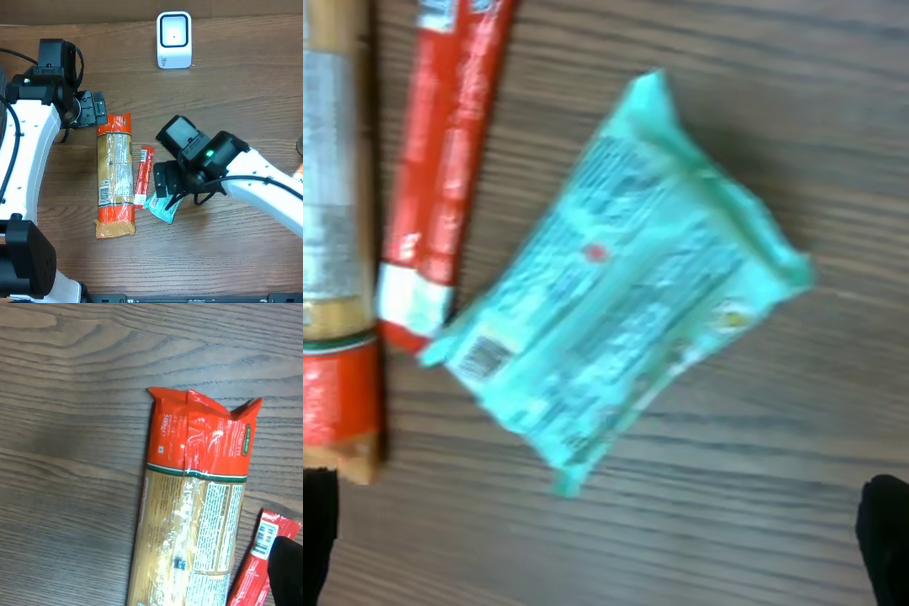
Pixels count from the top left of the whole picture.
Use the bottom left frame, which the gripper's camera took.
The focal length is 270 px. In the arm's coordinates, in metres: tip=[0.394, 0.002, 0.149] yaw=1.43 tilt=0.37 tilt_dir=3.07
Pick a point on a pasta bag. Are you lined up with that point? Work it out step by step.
Pasta bag: at (196, 513)
Spot straight below the gripper: (125, 477)
Offset right in the picture: about 0.057 m
Offset up in the picture: about -0.021 m
Picture right, in the arm's axes = (cos(yaw), sin(yaw)) = (cos(1.43), sin(1.43)) = (0.140, 0.990)
Picture up, in the arm's axes = (-sin(yaw), cos(yaw)) = (-0.990, 0.140)
Move = offset right * picture right + offset up * picture up = 0.057 * (0.140, 0.990) + (-0.021) * (-0.990, 0.140) = (0.029, 0.053) m
New position = tip + move = (0.394, 0.002) + (0.029, 0.053) = (0.423, 0.055) m
Distance to move = sqrt(0.029^2 + 0.053^2) = 0.060 m
Lined up (within 0.02 m)? 0.060 >= 0.02, so no
